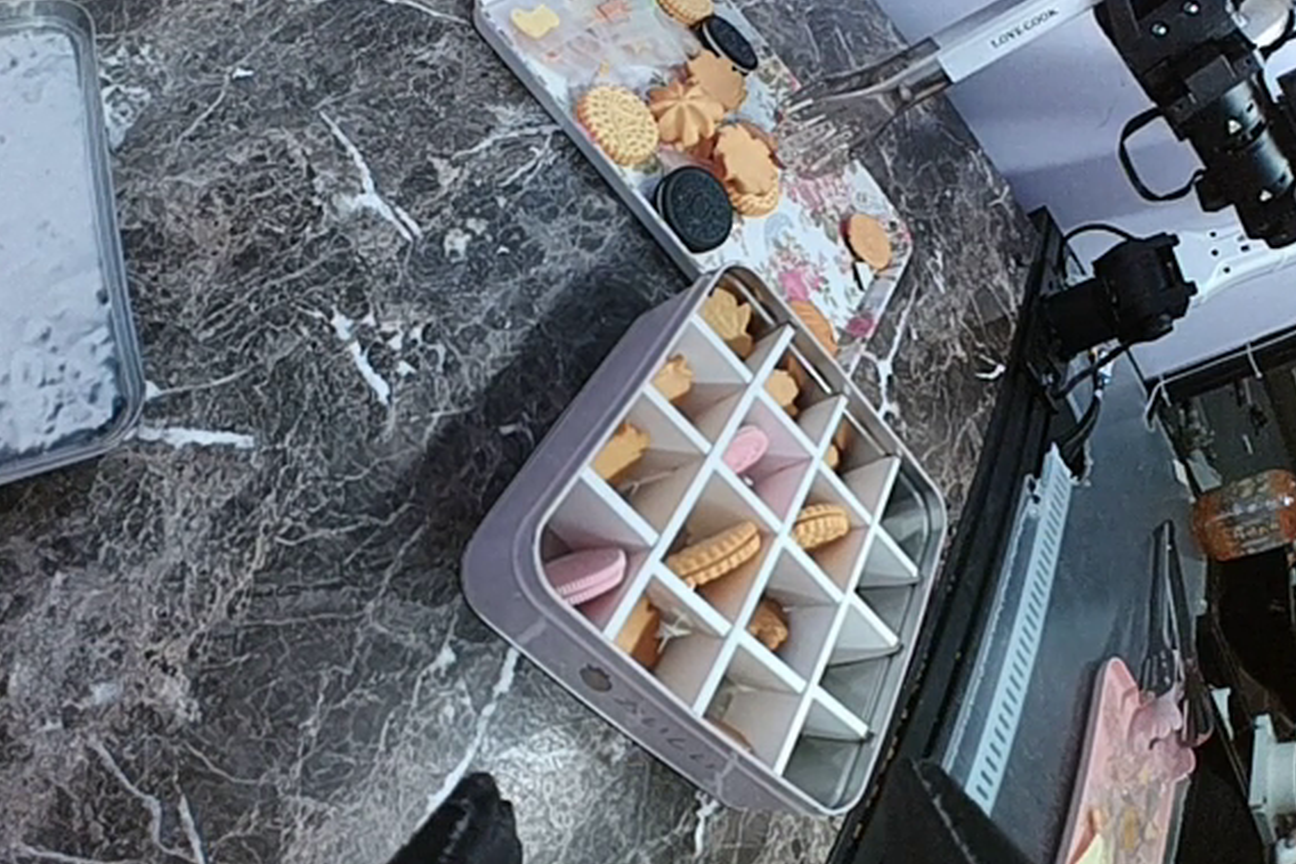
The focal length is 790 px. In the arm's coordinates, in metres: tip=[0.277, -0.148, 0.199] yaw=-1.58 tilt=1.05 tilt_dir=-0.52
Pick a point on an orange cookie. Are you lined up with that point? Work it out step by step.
Orange cookie: at (610, 112)
Where the gripper would land, going straight down: (336, 745)
Error right in the picture ≈ 0.085 m
Error up in the picture ≈ 0.302 m
Picture right, in the arm's axes = (cos(yaw), sin(yaw)) = (cos(-1.58), sin(-1.58)) = (-0.009, -1.000)
Picture up, in the arm's axes = (-sin(yaw), cos(yaw)) = (1.000, -0.009)
Move = error right * picture right + error up * picture up = 0.085 * (-0.009, -1.000) + 0.302 * (1.000, -0.009) = (0.301, -0.088) m
New position = tip + move = (0.277, -0.148) + (0.301, -0.088) = (0.578, -0.236) m
Distance to move = sqrt(0.301^2 + (-0.088)^2) = 0.314 m
Lined up (within 0.02 m)? 0.314 >= 0.02, so no
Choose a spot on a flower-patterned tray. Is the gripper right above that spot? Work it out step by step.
Flower-patterned tray: at (792, 245)
Where the gripper would land, going straight down: (336, 745)
Error right in the picture ≈ 0.227 m
Error up in the picture ≈ 0.287 m
Picture right, in the arm's axes = (cos(yaw), sin(yaw)) = (cos(-1.58), sin(-1.58)) = (-0.009, -1.000)
Picture up, in the arm's axes = (-sin(yaw), cos(yaw)) = (1.000, -0.009)
Move = error right * picture right + error up * picture up = 0.227 * (-0.009, -1.000) + 0.287 * (1.000, -0.009) = (0.285, -0.230) m
New position = tip + move = (0.277, -0.148) + (0.285, -0.230) = (0.562, -0.378) m
Distance to move = sqrt(0.285^2 + (-0.230)^2) = 0.366 m
Lined up (within 0.02 m)? 0.366 >= 0.02, so no
